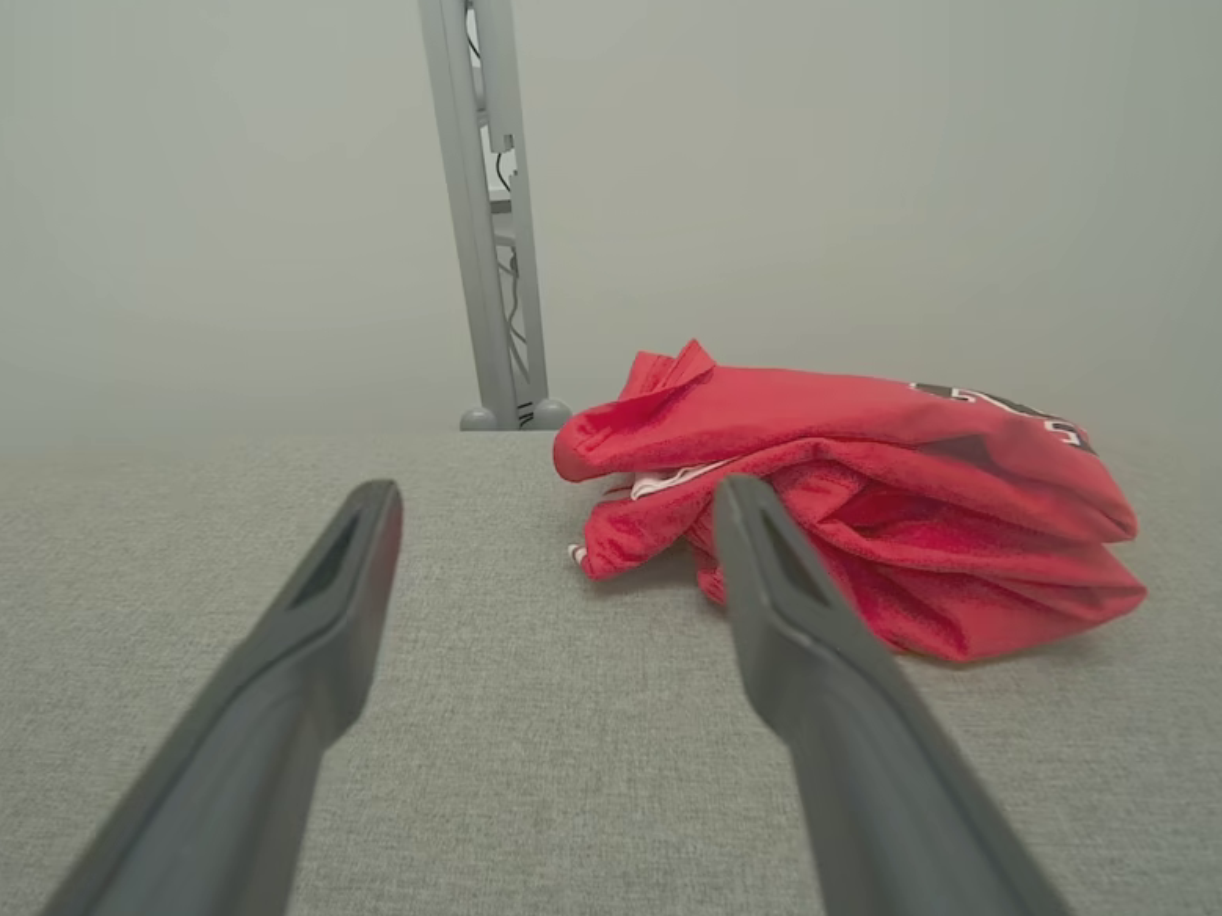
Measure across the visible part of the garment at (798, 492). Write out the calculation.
True size ≈ 20.3 cm
Opposite edges: (554, 443), (1113, 555)
Apparent size = sqrt((1113 - 554)^2 + (555 - 443)^2) = 570 px
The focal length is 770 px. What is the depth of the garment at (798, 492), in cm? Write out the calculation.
Distance from the camera = focal length * true size / apparent size = 770 * 20.3 / 570 = 27.4 cm
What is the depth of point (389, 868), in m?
0.215
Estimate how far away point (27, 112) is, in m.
0.707
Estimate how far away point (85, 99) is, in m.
0.699
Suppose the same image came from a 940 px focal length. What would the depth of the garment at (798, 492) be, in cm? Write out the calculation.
Distance from the camera = focal length * true size / apparent size = 940 * 20.3 / 570 = 33.5 cm
